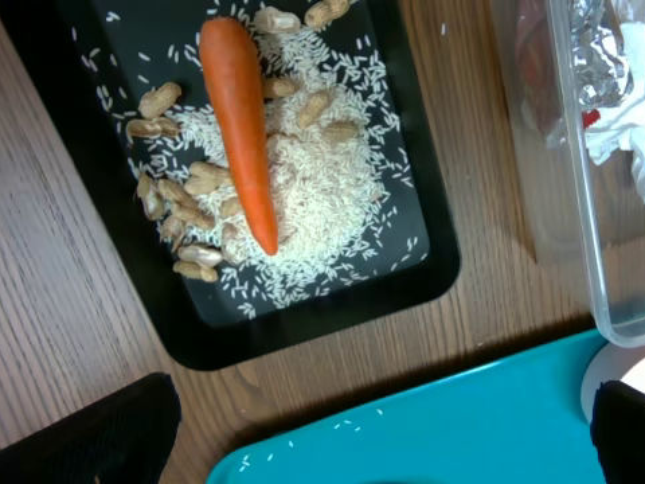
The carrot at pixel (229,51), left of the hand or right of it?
left
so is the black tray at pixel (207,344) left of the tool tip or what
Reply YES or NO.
YES
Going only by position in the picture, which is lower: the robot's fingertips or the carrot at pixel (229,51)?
the robot's fingertips
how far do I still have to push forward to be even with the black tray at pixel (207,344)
15.5 cm
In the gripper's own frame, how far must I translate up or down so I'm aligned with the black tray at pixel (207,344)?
11.3 cm down
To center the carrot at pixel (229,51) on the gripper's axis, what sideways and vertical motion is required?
8.3 cm left; 6.2 cm up
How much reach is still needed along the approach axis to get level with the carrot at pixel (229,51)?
17.7 cm
